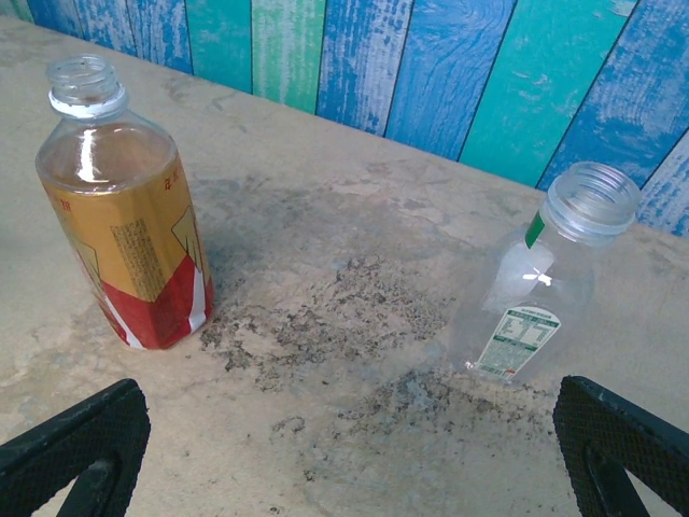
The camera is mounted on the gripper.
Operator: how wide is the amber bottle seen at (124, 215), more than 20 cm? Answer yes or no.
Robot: No
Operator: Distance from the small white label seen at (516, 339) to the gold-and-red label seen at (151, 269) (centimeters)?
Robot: 22.0 cm
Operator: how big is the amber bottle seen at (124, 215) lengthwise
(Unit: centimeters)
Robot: 17.9 cm
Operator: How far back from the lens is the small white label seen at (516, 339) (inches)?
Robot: 10.2 in
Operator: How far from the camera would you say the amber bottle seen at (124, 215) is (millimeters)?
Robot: 206 mm
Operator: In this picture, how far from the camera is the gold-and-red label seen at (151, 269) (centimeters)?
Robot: 23.7 cm
